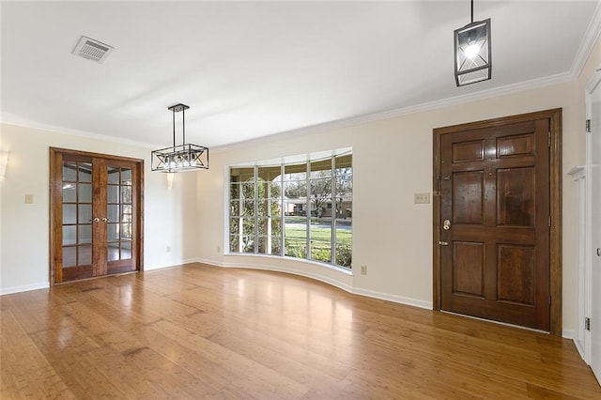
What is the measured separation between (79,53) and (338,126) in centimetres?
317

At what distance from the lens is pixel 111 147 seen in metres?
5.31

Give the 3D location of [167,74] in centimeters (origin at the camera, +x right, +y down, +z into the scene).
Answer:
(-127, -120, 277)

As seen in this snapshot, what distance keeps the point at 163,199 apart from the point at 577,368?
21.2 ft

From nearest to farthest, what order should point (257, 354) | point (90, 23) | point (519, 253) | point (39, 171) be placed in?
1. point (90, 23)
2. point (257, 354)
3. point (519, 253)
4. point (39, 171)

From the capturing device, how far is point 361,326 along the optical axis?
10.0 ft

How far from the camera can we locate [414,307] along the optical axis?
3.62 meters

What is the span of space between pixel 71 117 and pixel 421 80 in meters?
4.61

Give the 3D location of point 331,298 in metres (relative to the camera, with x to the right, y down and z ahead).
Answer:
(0.43, 1.36, 4.00)

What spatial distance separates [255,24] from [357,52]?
0.86m

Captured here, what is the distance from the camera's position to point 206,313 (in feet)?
11.3

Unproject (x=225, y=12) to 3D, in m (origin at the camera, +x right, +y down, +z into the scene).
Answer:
(-0.49, -1.23, 1.91)

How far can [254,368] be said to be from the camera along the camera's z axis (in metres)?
2.26

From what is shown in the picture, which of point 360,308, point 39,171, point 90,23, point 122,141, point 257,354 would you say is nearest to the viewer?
point 90,23

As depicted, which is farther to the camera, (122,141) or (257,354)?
(122,141)

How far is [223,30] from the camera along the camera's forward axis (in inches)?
82.4

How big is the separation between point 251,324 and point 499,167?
3.16 meters

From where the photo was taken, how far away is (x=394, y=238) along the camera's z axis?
3.85 meters

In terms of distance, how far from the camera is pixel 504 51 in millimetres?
2387

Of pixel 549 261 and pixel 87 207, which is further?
pixel 87 207

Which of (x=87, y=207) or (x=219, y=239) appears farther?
(x=219, y=239)

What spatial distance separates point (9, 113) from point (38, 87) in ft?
4.74

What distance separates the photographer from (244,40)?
7.27 feet
